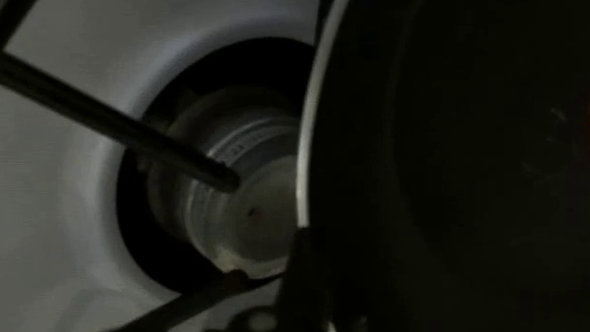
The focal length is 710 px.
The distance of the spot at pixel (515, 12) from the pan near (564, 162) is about 66 mm.
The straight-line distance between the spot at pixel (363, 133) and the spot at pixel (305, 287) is 67 mm.
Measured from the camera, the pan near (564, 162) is 238 mm away.
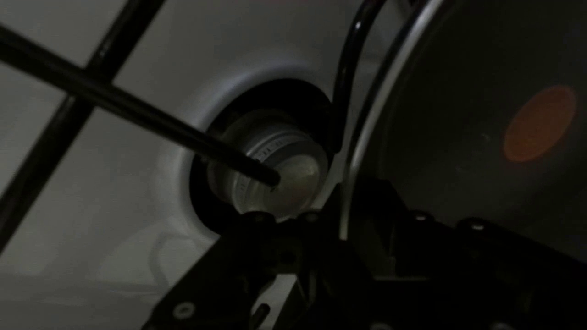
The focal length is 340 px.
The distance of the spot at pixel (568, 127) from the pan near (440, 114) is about 89 mm.
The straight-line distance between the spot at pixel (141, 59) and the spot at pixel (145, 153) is 38 mm.
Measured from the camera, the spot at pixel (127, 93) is 82 mm away.
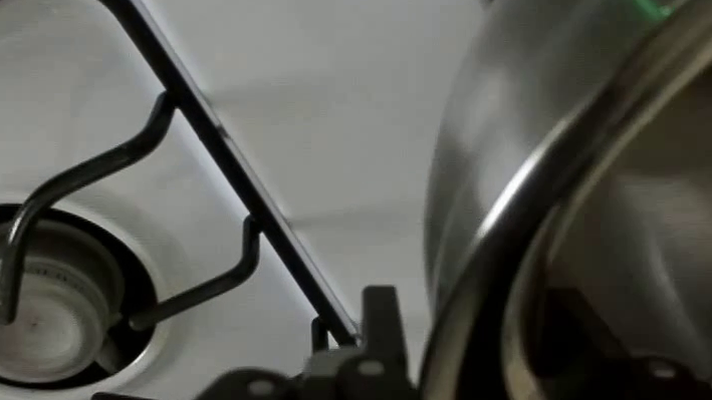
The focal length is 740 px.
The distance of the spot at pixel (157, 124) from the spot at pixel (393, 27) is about 82 mm.
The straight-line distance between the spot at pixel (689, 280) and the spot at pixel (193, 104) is 162 mm.
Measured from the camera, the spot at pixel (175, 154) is 266 mm away.
